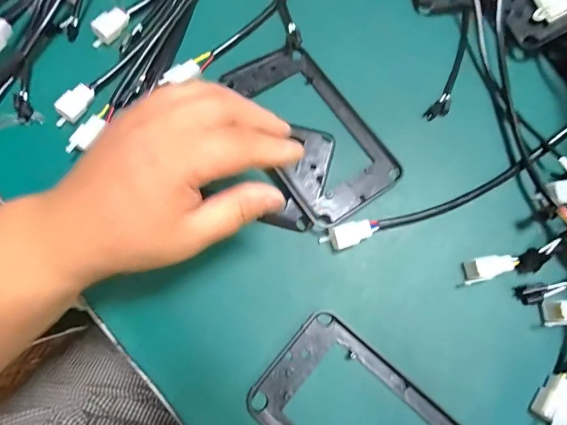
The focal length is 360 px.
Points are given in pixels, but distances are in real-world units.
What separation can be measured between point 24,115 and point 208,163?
0.746 feet

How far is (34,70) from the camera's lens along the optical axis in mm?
325

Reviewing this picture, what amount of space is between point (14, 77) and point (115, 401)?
1.034 ft

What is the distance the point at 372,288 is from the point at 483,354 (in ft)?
0.299

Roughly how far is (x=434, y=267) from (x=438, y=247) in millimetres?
16

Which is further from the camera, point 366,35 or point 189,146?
point 366,35

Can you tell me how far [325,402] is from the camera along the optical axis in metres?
0.256

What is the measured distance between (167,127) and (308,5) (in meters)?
0.239

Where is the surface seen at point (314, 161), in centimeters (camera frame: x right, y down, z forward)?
(2.5, -4.1, 29.4)

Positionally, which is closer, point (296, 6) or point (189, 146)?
point (189, 146)

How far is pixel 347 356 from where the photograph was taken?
263 millimetres

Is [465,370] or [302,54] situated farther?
[302,54]

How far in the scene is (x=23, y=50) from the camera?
12.58 inches

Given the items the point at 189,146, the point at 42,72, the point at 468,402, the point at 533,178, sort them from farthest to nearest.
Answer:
the point at 42,72 > the point at 533,178 > the point at 468,402 > the point at 189,146

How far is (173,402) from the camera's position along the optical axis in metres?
0.259

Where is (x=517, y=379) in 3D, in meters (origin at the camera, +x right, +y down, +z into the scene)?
(0.168, 0.120, 0.262)

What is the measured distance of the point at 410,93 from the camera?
0.337 meters

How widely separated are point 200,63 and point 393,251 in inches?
9.03

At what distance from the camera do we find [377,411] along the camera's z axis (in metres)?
0.254

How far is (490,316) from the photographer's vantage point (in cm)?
27.2

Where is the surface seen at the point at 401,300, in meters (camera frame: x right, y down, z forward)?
(0.089, 0.066, 0.275)

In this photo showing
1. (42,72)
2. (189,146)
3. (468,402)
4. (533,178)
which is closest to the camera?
(189,146)

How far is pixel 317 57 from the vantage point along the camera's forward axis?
13.37 inches
